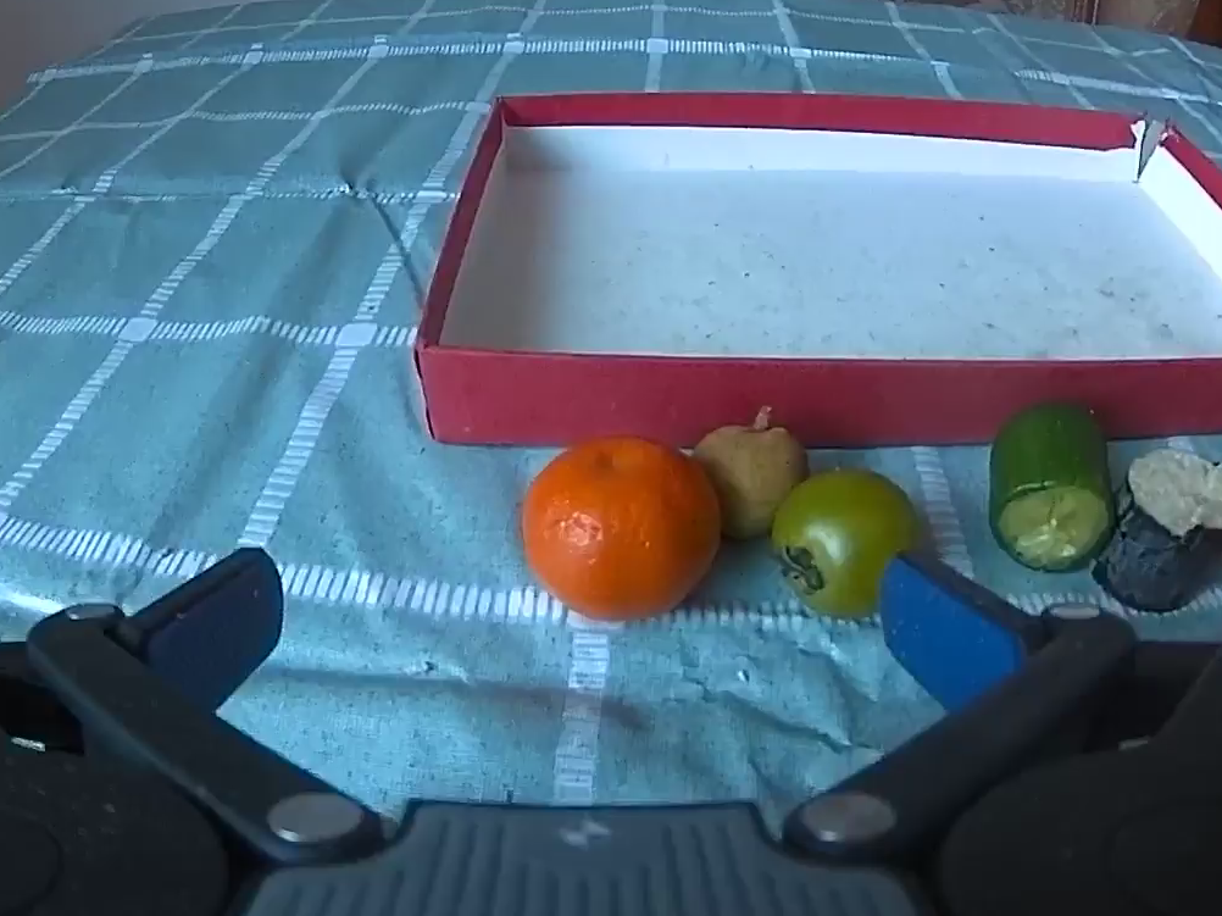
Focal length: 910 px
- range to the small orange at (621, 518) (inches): 7.4
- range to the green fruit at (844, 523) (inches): 7.5
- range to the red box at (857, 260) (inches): 12.9
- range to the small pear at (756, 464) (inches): 8.3
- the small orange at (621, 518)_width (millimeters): 43
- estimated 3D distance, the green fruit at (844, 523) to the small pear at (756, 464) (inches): 1.1
